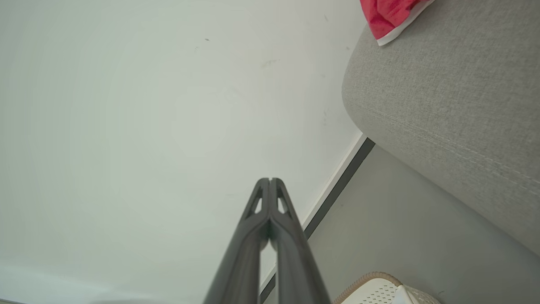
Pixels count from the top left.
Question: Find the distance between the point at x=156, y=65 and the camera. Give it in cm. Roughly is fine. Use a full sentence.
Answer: From the viewpoint of this photo, the point at x=156, y=65 is 57cm away.

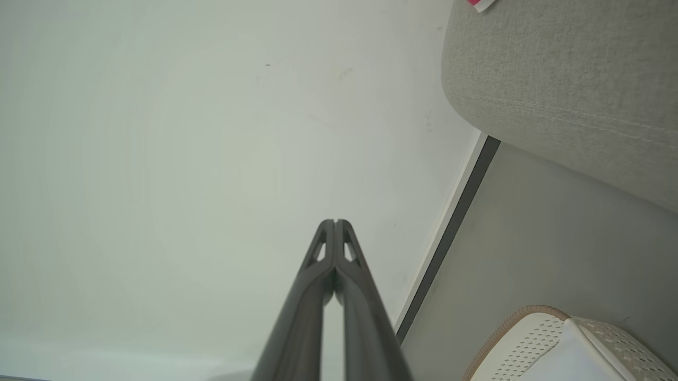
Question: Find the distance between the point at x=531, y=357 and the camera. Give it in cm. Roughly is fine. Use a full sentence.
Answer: From the viewpoint of this photo, the point at x=531, y=357 is 45cm away.

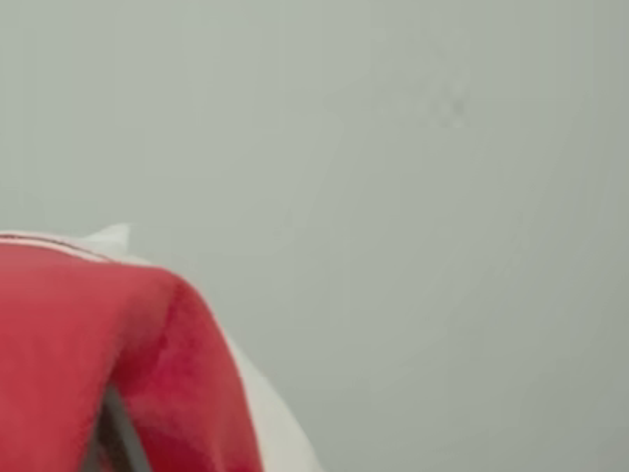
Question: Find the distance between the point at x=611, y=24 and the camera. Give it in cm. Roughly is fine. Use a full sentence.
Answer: From the viewpoint of this photo, the point at x=611, y=24 is 56cm away.

